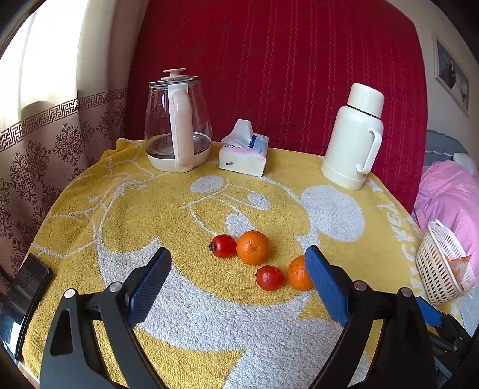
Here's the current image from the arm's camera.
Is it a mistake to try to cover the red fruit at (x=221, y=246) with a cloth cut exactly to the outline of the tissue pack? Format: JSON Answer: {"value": "no"}
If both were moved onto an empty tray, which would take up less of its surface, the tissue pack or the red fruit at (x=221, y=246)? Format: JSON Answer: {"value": "the red fruit"}
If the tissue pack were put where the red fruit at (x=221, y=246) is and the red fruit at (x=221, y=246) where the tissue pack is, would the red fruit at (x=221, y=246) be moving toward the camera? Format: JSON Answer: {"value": "no"}
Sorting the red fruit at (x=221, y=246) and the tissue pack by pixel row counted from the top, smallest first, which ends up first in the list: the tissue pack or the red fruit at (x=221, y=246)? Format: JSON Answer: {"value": "the tissue pack"}
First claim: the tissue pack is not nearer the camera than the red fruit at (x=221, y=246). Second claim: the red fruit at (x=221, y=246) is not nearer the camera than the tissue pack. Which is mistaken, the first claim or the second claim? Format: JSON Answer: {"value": "the second claim"}
